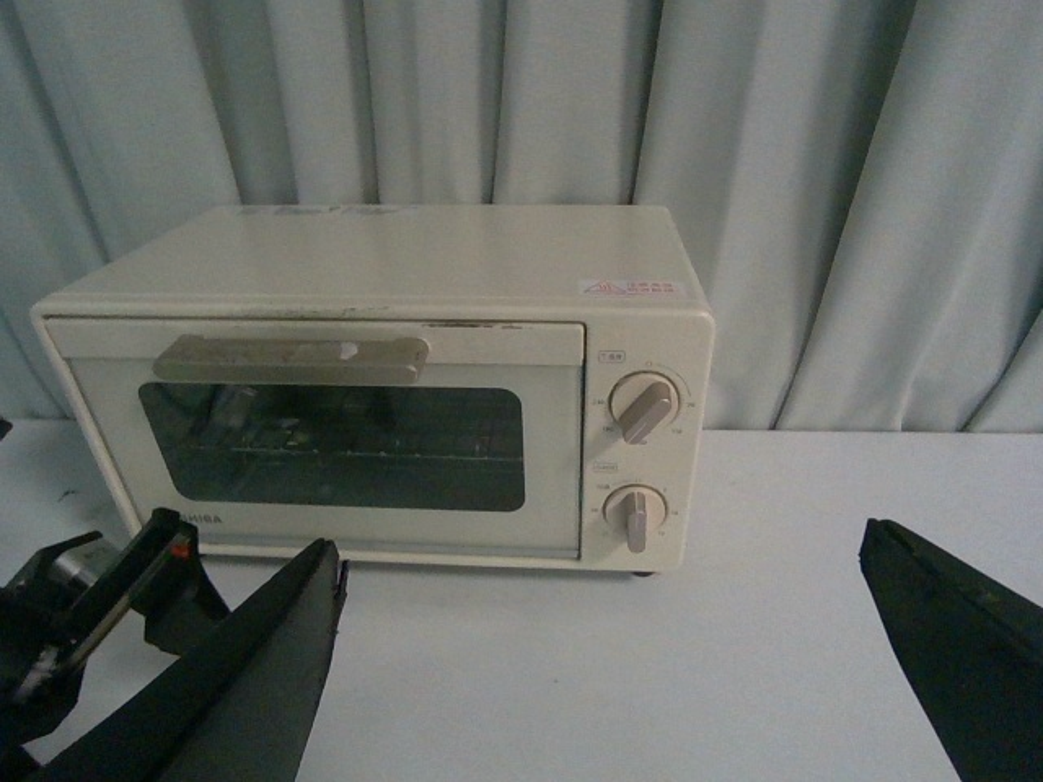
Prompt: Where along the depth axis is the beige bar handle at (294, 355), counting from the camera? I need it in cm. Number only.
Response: 31.6

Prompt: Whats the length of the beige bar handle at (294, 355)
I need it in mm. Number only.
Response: 134

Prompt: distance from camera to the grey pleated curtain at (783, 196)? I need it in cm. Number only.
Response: 47.8

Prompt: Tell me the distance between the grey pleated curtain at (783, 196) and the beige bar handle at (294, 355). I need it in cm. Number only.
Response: 36.8

